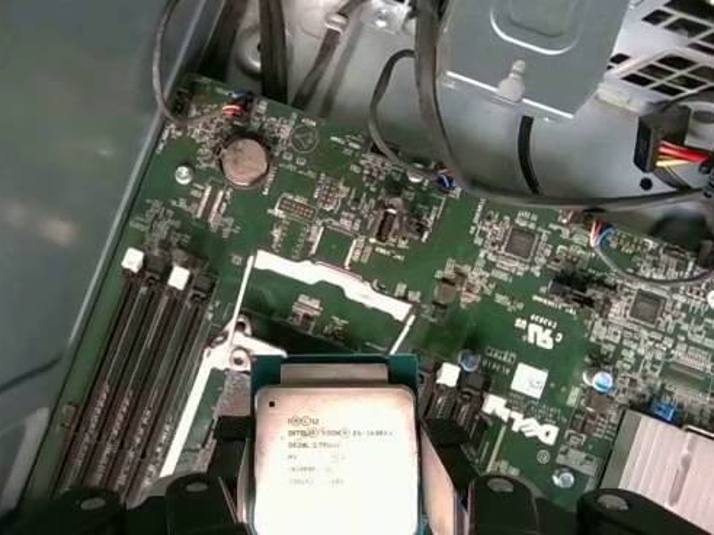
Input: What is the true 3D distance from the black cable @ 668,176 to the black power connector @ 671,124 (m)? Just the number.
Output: 0.032
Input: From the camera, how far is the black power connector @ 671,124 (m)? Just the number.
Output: 0.204
